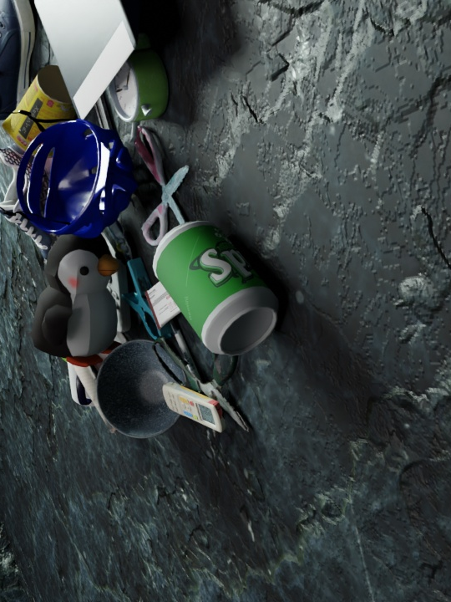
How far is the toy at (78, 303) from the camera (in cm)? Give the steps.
Endpoints: (73, 235), (73, 357)
True size ≈ 17.7 cm
Size in the image = 357 - 235 = 122 px
Focal length ≈ 770 px
Distance = focal length * true size / size in the image = 770 * 17.7 / 122 = 111.7 cm
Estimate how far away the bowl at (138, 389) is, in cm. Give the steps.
Endpoints: (137, 339), (137, 438)
True size ≈ 14.0 cm
Size in the image = 438 - 339 = 99 px
Distance = focal length * true size / size in the image = 770 * 14.0 / 99 = 108.9 cm
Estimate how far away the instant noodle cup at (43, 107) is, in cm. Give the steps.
Endpoints: (2, 128), (66, 88)
True size ≈ 11.2 cm
Size in the image = sqrt((66 - 2)^2 + (128 - 88)^2) = 75 px
Distance = focal length * true size / size in the image = 770 * 11.2 / 75 = 115.0 cm
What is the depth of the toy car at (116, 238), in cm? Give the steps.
Endpoints: (109, 225), (128, 260)
True size ≈ 5.8 cm
Size in the image = sqrt((128 - 109)^2 + (260 - 225)^2) = 40 px
Distance = focal length * true size / size in the image = 770 * 5.8 / 40 = 111.7 cm
